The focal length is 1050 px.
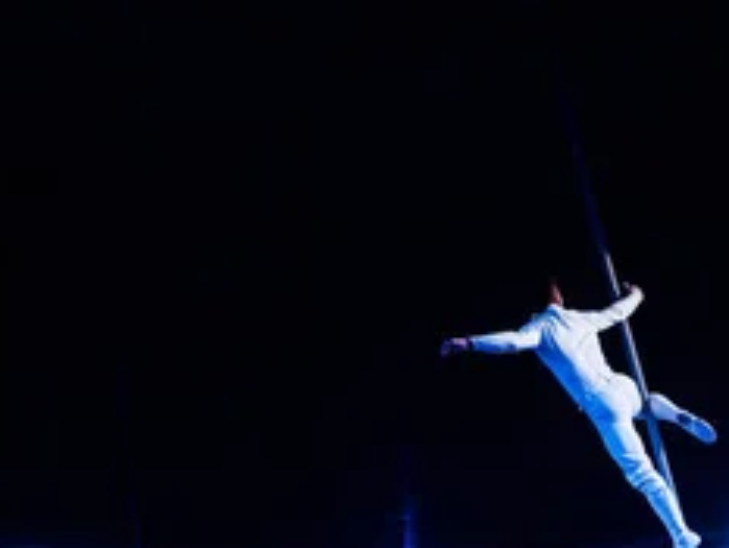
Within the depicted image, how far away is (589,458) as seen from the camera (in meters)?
15.5

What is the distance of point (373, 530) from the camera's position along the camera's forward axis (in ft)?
53.9

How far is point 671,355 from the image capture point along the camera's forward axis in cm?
1393

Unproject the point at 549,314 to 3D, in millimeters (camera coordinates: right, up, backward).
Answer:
(1334, -302, -7464)

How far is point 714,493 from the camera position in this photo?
1568cm

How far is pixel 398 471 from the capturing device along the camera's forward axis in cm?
1574

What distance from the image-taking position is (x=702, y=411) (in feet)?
48.6

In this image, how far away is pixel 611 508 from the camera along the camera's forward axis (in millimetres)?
15974

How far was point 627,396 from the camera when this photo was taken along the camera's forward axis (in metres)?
7.48

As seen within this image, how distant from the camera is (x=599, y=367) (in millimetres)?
7518

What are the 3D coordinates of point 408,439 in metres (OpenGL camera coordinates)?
(0.66, -2.43, -15.28)
